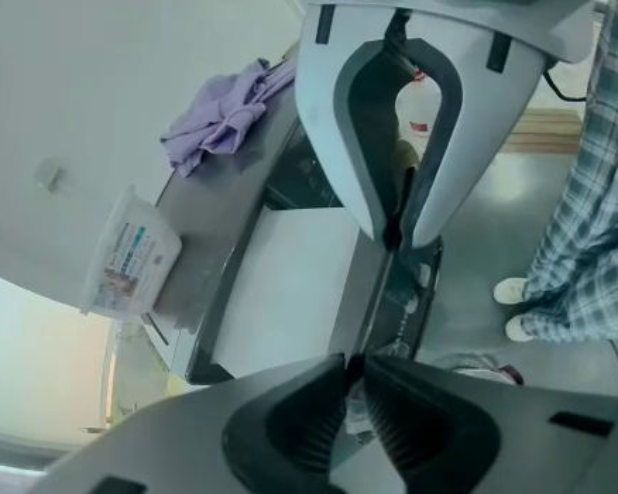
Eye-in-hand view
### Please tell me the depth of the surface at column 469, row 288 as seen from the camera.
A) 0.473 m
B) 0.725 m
B) 0.725 m

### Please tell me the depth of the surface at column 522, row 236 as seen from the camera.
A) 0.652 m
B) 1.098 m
A) 0.652 m

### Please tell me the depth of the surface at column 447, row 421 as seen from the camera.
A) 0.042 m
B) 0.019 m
A) 0.042 m

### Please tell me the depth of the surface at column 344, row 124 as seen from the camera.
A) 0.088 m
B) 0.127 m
A) 0.088 m

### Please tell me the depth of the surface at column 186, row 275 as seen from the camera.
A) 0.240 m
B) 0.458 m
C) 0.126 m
A) 0.240 m

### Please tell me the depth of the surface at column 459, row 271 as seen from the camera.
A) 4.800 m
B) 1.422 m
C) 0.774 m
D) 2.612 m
C) 0.774 m

